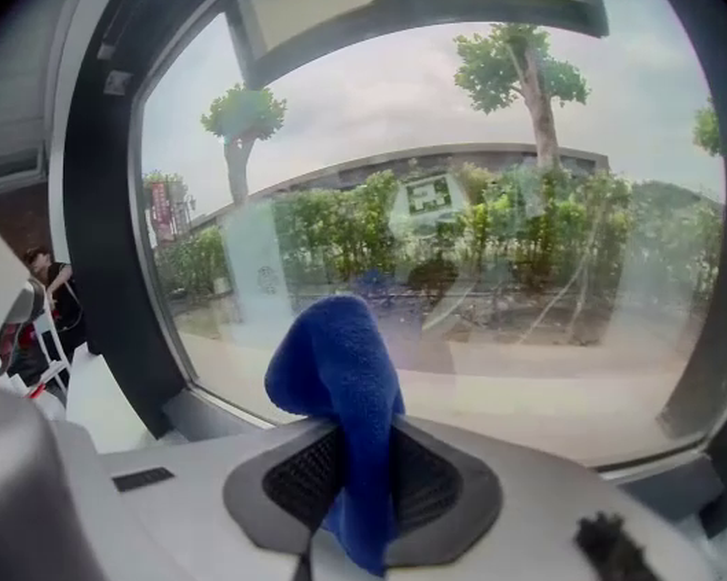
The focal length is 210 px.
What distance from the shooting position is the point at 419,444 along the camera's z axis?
65mm

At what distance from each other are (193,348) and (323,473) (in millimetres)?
439

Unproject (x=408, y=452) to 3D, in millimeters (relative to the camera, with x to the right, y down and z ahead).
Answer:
(19, 67, 69)

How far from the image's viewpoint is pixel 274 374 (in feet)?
0.363

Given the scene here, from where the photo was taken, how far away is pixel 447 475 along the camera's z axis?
1.95 inches

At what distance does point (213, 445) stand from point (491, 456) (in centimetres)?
10.1

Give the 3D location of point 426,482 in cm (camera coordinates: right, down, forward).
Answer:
(2.4, 7.2, 5.7)

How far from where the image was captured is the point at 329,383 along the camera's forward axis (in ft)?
0.307

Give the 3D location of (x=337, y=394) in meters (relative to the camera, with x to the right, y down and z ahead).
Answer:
(-0.013, 0.049, 0.089)

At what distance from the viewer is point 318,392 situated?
0.331 feet

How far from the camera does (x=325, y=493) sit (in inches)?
2.72

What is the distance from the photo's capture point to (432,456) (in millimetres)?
58

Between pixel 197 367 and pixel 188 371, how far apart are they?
20mm

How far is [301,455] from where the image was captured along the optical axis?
0.062m

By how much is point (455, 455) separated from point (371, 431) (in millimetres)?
37

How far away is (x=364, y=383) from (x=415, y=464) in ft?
0.134

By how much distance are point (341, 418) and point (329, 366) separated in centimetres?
2.5

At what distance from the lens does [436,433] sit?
71 millimetres
